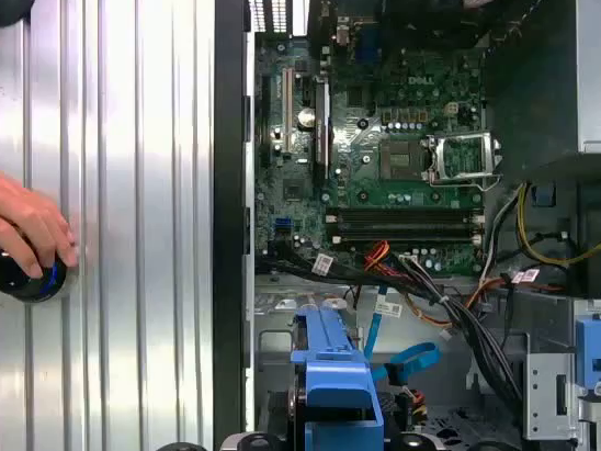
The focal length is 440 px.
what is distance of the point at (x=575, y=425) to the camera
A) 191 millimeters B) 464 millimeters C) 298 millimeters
C
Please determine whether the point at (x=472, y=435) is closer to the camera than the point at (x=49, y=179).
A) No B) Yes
B
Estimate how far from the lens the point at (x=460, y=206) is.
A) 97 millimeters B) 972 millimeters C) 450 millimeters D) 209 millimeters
C
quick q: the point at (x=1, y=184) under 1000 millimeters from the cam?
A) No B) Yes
B
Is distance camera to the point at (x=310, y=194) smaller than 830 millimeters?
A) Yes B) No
A
